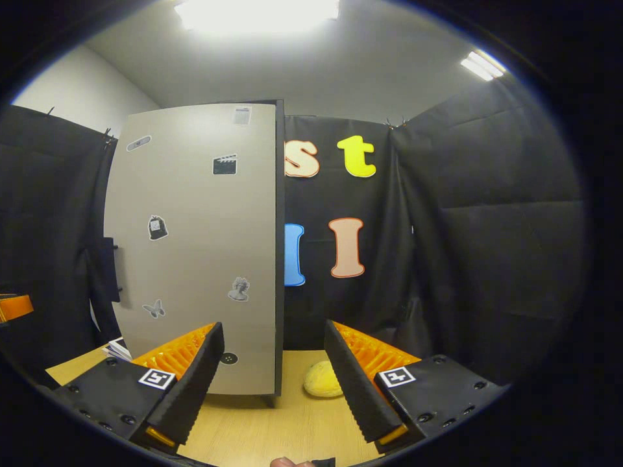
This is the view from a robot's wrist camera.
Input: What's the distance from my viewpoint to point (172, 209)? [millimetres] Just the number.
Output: 349
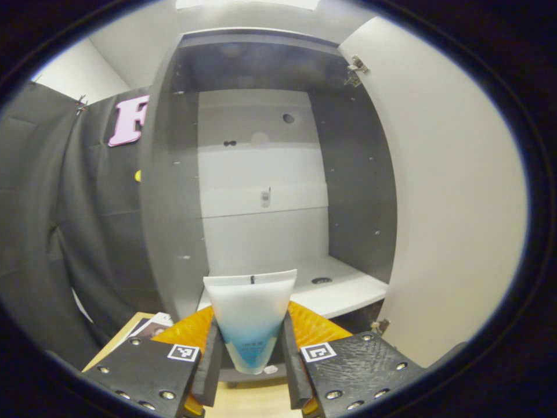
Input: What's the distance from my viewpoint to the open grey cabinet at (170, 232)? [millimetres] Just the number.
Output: 204
